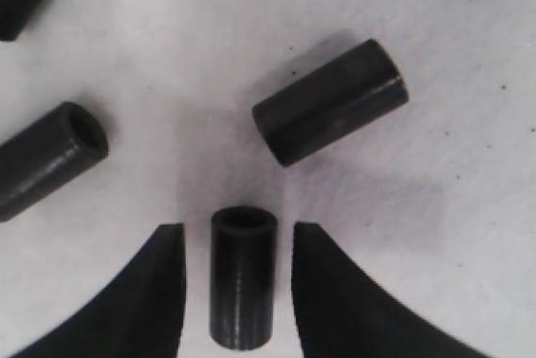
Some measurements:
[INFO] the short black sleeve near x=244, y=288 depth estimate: 123 millimeters.
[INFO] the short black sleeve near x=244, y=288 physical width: 17 millimeters.
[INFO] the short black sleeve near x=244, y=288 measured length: 38 millimeters.
